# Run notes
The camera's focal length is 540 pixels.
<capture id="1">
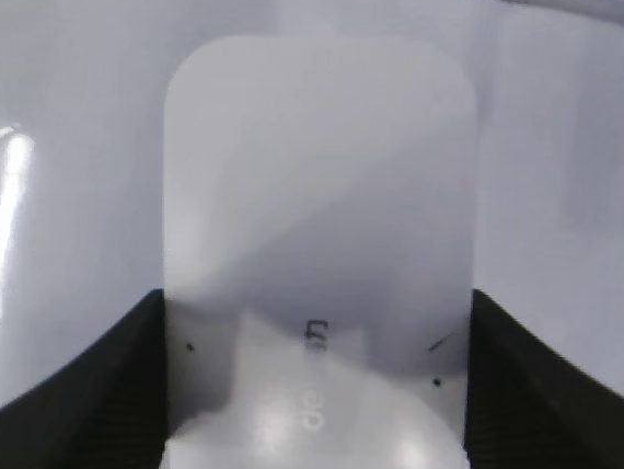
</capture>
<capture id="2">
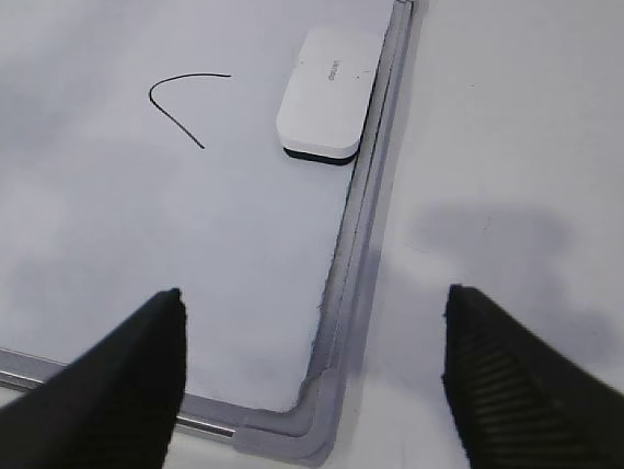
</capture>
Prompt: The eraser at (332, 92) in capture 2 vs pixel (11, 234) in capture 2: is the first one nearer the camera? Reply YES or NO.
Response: NO.

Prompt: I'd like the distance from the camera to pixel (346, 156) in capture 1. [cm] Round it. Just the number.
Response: 10

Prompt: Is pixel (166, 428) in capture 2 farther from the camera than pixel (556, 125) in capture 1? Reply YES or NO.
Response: NO.

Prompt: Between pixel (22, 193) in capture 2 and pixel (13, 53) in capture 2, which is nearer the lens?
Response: pixel (22, 193) in capture 2

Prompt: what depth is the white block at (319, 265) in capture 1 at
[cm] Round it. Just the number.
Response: 10

